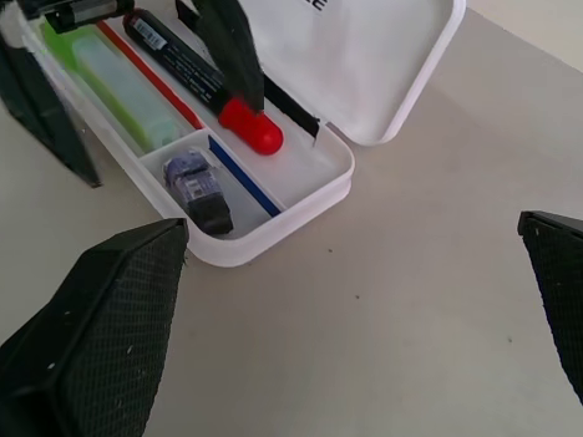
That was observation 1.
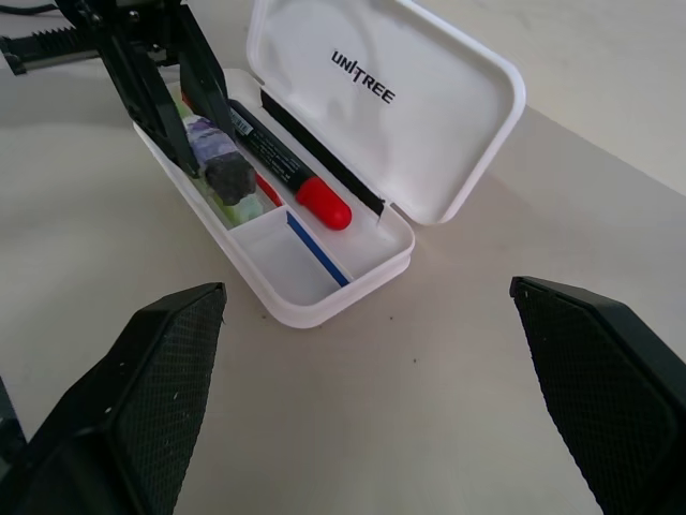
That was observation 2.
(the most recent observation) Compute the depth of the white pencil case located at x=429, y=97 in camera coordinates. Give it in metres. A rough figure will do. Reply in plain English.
The depth of the white pencil case located at x=429, y=97 is 0.21 m.
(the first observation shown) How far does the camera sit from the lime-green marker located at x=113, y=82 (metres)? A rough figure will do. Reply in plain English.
The scene depth at the lime-green marker located at x=113, y=82 is 0.24 m.
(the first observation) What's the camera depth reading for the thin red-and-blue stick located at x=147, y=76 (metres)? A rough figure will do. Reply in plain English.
The distance between the lens and the thin red-and-blue stick located at x=147, y=76 is 0.26 m.
